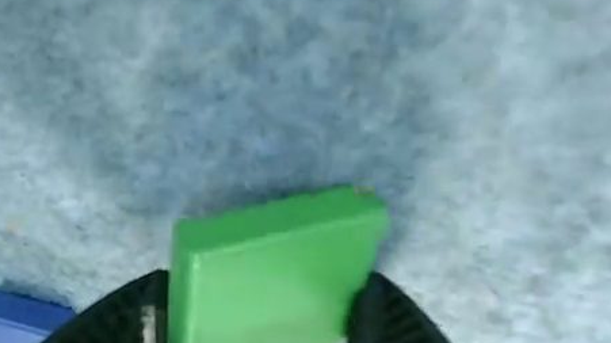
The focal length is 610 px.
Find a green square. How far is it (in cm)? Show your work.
Location: (266, 277)
Opposite edges: (170, 311), (371, 268)
Size in the image = sqrt((371 - 170)^2 + (311 - 268)^2) = 206 px
Physical size ≈ 3.6 cm
Distance from the camera = focal length * physical size / size in the image = 610 * 3.6 / 206 = 10.7 cm
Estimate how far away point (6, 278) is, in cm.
15.7
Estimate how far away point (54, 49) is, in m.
0.101
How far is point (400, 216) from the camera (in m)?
0.106
